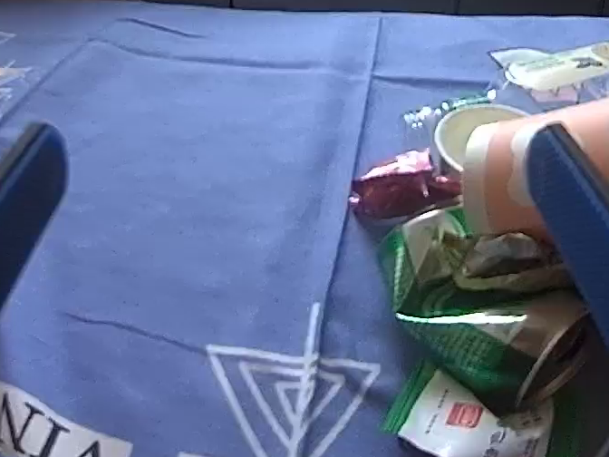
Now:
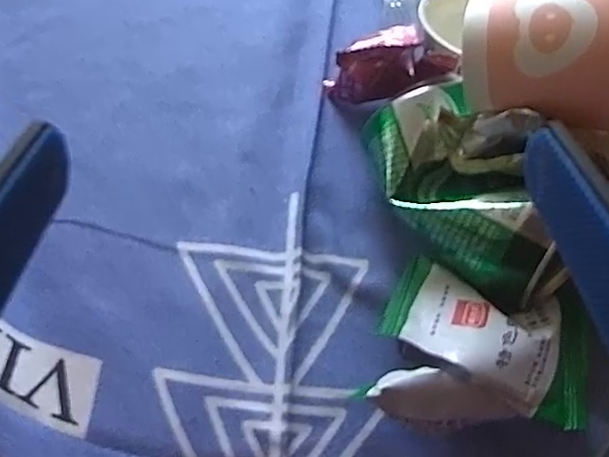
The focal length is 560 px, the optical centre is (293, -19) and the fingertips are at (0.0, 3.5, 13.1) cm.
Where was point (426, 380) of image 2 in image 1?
out of view
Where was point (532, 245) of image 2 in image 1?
[523, 355]
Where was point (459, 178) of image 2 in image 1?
[463, 293]
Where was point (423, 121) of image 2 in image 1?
[430, 243]
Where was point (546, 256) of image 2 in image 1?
[537, 362]
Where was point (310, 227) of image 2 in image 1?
[328, 334]
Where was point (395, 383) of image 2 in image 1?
out of view
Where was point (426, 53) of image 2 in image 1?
[438, 177]
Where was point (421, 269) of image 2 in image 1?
[425, 374]
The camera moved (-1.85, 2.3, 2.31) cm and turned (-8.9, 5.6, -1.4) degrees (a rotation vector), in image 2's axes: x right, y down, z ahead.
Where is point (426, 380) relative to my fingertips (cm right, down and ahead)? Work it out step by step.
Same point in image 1: out of view, so can't triangulate
Depth ≈ 14.7 cm
Right of the camera ≈ 4.4 cm
Down from the camera ≈ 13.2 cm
Offset = (right, down, depth) − fingertips = (4.4, 13.2, 14.7) − (0.0, 3.5, 13.1) = (4.4, 9.7, 1.6) cm
Is that point where the fingertips would close? no
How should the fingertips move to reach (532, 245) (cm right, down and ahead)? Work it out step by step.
Same point in image 1: (523, 355)
Lens distortion: too large to triangulate
Depth ≈ 17.2 cm
Right of the camera ≈ 8.6 cm
Down from the camera ≈ 9.5 cm
Offset = (right, down, depth) − fingertips = (8.6, 9.5, 17.2) − (0.0, 3.5, 13.1) = (8.6, 6.0, 4.1) cm
Is that point where the fingertips would close? no
